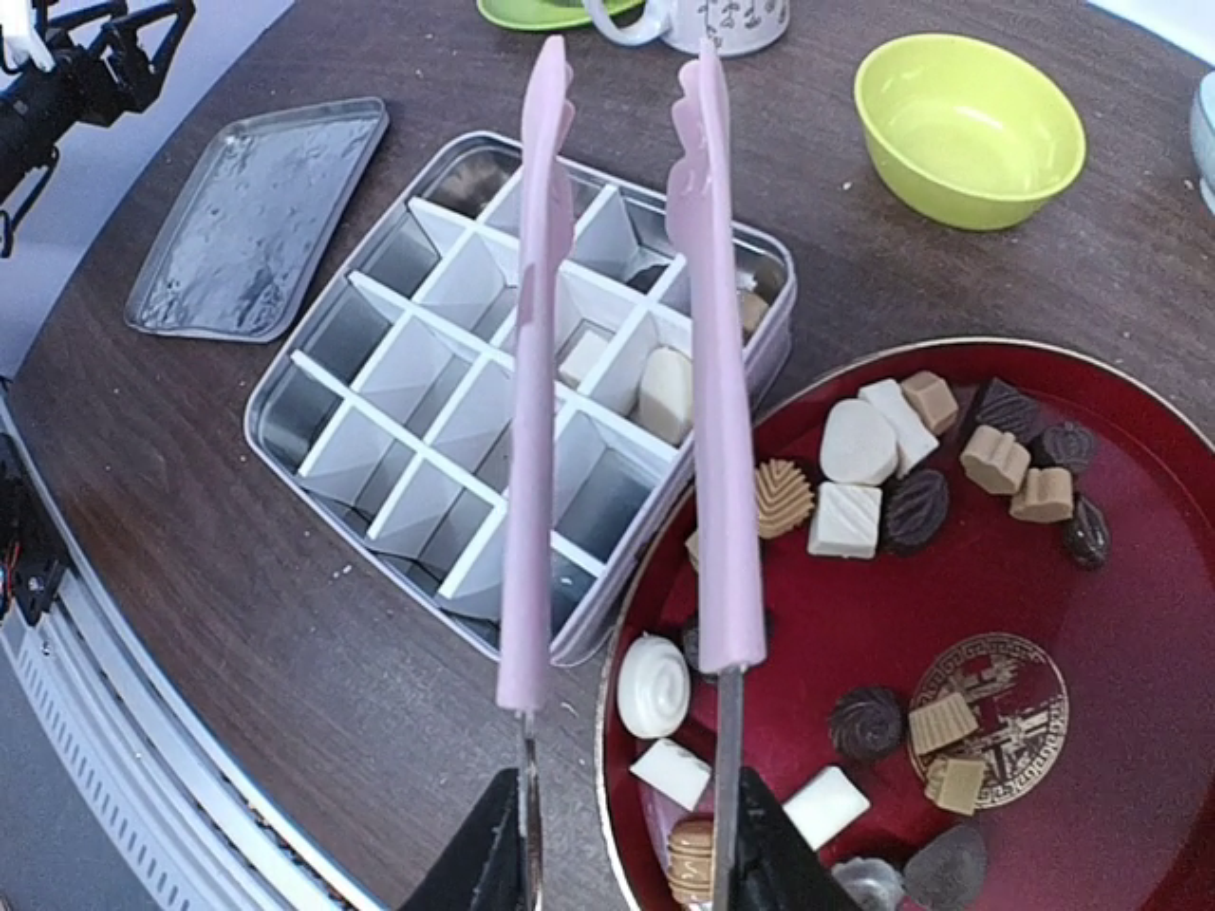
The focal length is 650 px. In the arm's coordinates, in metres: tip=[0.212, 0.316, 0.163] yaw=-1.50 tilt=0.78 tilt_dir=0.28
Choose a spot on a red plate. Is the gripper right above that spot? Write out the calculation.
Red plate: pixel (1115, 830)
Spot straight below the gripper: (709, 722)
Error right in the image ≈ 0.172 m
Error up in the image ≈ -0.070 m
Image right, in the arm's axes = (cos(yaw), sin(yaw)) = (cos(-1.50), sin(-1.50)) = (0.071, -0.997)
Image up, in the arm's axes = (-sin(yaw), cos(yaw)) = (0.997, 0.071)
Move = error right × image right + error up × image up = 0.172 × (0.071, -0.997) + (-0.070) × (0.997, 0.071) = (-0.058, -0.176) m
New position = tip + move = (0.212, 0.316) + (-0.058, -0.176) = (0.154, 0.140) m
Length of the move = √((-0.058)² + (-0.176)²) = 0.185 m
Lined up (within 0.02 m)? 0.185 ≥ 0.02, so no
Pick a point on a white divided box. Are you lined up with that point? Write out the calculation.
White divided box: pixel (382, 407)
Spot straight below the gripper: (709, 722)
Error right in the image ≈ -0.131 m
Error up in the image ≈ 0.131 m
Image right, in the arm's axes = (cos(yaw), sin(yaw)) = (cos(-1.50), sin(-1.50)) = (0.071, -0.997)
Image up, in the arm's axes = (-sin(yaw), cos(yaw)) = (0.997, 0.071)
Move = error right × image right + error up × image up = -0.131 × (0.071, -0.997) + 0.131 × (0.997, 0.071) = (0.121, 0.140) m
New position = tip + move = (0.212, 0.316) + (0.121, 0.140) = (0.333, 0.456) m
Length of the move = √(0.121² + 0.140²) = 0.185 m
Lined up (within 0.02 m)? 0.185 ≥ 0.02, so no
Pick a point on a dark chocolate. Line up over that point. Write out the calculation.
Dark chocolate: pixel (1086, 532)
Spot straight below the gripper: (709, 722)
Error right in the image ≈ 0.159 m
Error up in the image ≈ 0.057 m
Image right, in the arm's axes = (cos(yaw), sin(yaw)) = (cos(-1.50), sin(-1.50)) = (0.071, -0.997)
Image up, in the arm's axes = (-sin(yaw), cos(yaw)) = (0.997, 0.071)
Move = error right × image right + error up × image up = 0.159 × (0.071, -0.997) + 0.057 × (0.997, 0.071) = (0.068, -0.154) m
New position = tip + move = (0.212, 0.316) + (0.068, -0.154) = (0.280, 0.162) m
Length of the move = √(0.068² + (-0.154)²) = 0.168 m
Already lined up (within 0.02 m)? 0.168 ≥ 0.02, so no
